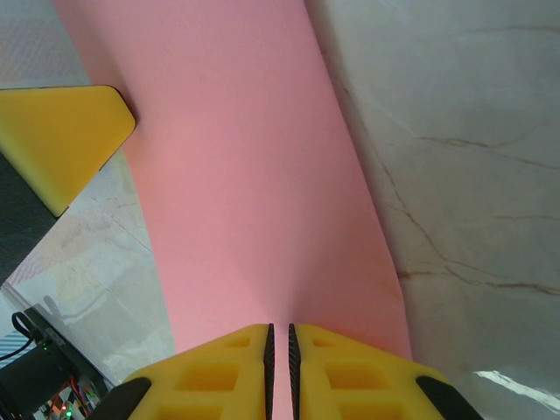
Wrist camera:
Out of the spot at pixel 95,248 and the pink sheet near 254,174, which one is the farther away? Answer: the spot at pixel 95,248
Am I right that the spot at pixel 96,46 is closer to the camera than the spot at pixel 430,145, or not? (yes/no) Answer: no
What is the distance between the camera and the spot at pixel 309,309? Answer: 9.9 cm
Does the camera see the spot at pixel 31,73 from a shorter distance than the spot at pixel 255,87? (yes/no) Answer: no
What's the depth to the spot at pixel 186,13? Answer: 8.2 cm
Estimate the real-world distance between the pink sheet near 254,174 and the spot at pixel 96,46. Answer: 7.3 cm
